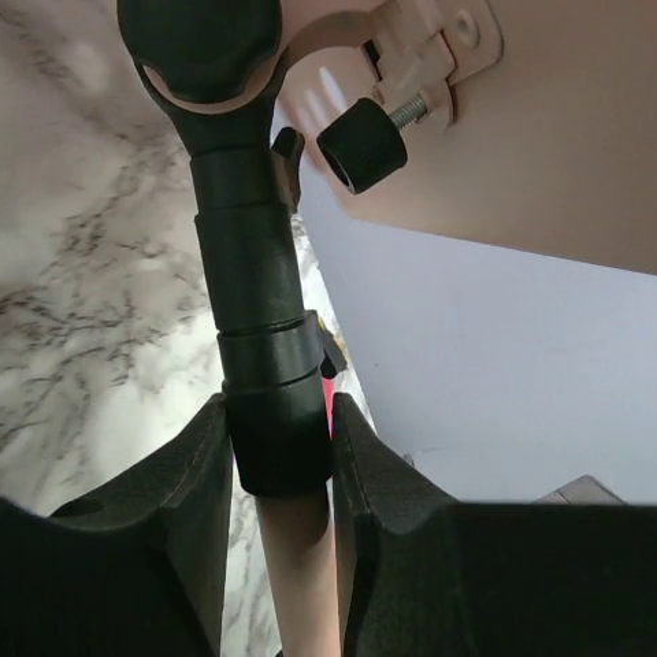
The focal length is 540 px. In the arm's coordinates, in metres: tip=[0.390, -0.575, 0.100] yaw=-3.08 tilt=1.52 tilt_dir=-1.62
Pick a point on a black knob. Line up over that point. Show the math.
Black knob: pixel (204, 47)
Spot straight below the gripper: (79, 443)
Offset right in the picture ≈ -0.079 m (measured in the arm's xy plane; from this camera angle, the point appears right of the landing spot)
Offset up in the picture ≈ 0.035 m
Picture right, in the arm's axes = (cos(yaw), sin(yaw)) = (cos(-3.08), sin(-3.08)) = (-0.998, -0.062)
Picture up, in the arm's axes = (-sin(yaw), cos(yaw)) = (0.062, -0.998)
Move = offset right * picture right + offset up * picture up = -0.079 * (-0.998, -0.062) + 0.035 * (0.062, -0.998) = (0.081, -0.030) m
Target = tip + move = (0.390, -0.575) + (0.081, -0.030) = (0.471, -0.605) m
Distance to move = sqrt(0.081^2 + (-0.030)^2) = 0.086 m
Already lined up (within 0.02 m)? 0.086 >= 0.02, so no
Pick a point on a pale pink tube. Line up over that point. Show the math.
Pale pink tube: pixel (296, 526)
Spot straight below the gripper: (79, 443)
Offset right in the picture ≈ 0.005 m
Offset up in the picture ≈ -0.032 m
Picture right, in the arm's axes = (cos(yaw), sin(yaw)) = (cos(-3.08), sin(-3.08)) = (-0.998, -0.062)
Picture up, in the arm's axes = (-sin(yaw), cos(yaw)) = (0.062, -0.998)
Move = offset right * picture right + offset up * picture up = 0.005 * (-0.998, -0.062) + (-0.032) * (0.062, -0.998) = (-0.007, 0.032) m
Target = tip + move = (0.390, -0.575) + (-0.007, 0.032) = (0.383, -0.543) m
Distance to move = sqrt((-0.007)^2 + 0.032^2) = 0.033 m
Already lined up (within 0.02 m)? 0.033 >= 0.02, so no
